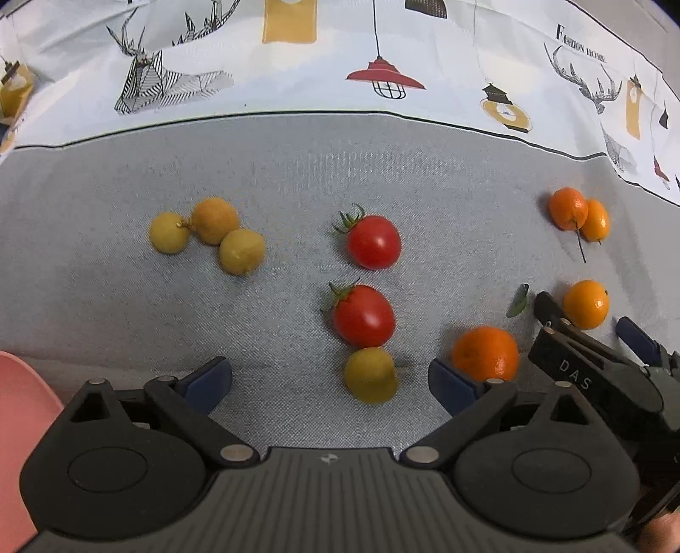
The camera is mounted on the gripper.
Of the orange and the small green leaf, the one in front from the camera's view is the orange.
From the look of it, the white printed tablecloth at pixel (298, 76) is 0.25 metres from the camera.
In this image, the depth of the yellow-green fruit is roughly 0.15 metres.
The real width of the yellow-green fruit is roughly 0.03 metres.
